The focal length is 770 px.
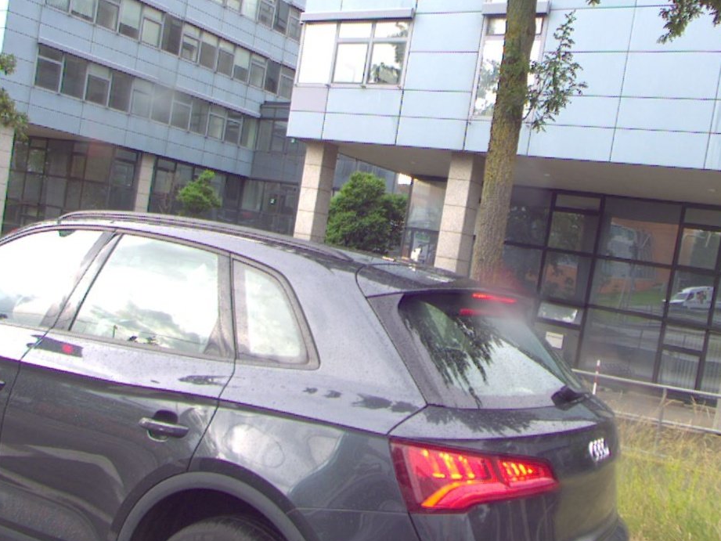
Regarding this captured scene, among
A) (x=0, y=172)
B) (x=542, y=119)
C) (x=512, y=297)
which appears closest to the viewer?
(x=512, y=297)

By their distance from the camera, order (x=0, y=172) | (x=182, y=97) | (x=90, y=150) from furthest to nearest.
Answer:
(x=182, y=97) > (x=90, y=150) > (x=0, y=172)

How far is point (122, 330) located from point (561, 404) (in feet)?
5.99

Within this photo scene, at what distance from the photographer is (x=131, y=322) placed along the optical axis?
11.2 feet

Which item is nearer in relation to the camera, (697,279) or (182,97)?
(697,279)

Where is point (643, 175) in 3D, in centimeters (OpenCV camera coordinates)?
(687, -222, 1864)

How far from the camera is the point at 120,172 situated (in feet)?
143

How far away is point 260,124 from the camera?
4480 centimetres

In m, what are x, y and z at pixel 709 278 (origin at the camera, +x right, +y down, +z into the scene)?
(10.05, 0.22, 21.97)

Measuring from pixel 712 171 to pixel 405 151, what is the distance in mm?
8361

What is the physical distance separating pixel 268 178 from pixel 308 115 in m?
21.8

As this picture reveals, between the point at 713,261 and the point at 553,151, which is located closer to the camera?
the point at 553,151

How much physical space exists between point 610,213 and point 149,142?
24006 millimetres

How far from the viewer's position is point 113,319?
3274 millimetres

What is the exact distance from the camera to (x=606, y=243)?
78.1ft

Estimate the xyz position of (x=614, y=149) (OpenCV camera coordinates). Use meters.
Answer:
(5.76, -2.65, 17.47)

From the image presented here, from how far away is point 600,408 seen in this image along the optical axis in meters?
2.97

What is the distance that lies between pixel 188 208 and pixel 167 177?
198 inches

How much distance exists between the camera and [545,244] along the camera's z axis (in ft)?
81.6

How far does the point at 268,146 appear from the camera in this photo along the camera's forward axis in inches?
1827

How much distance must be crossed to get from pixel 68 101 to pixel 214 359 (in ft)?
113

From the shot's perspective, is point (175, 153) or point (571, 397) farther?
point (175, 153)

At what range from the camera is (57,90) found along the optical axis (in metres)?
34.6
